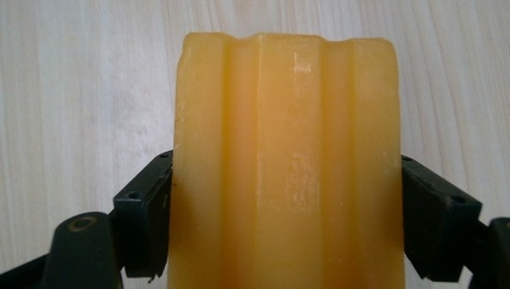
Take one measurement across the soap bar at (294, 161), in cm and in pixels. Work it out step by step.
Physical span ≈ 6.7 cm
Edge pixels: (175, 161), (399, 161)
Span in pixels = 399 − 175 = 224 px
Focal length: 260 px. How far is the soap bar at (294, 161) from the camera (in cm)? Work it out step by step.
Depth = focal length × physical span / span in pixels = 260 × 6.7 / 224 = 7.8 cm
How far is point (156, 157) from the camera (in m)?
0.09
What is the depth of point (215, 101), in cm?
7.7
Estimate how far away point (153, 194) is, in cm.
6.7
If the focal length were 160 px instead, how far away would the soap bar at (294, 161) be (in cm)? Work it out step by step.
Depth = focal length × physical span / span in pixels = 160 × 6.7 / 224 = 4.8 cm
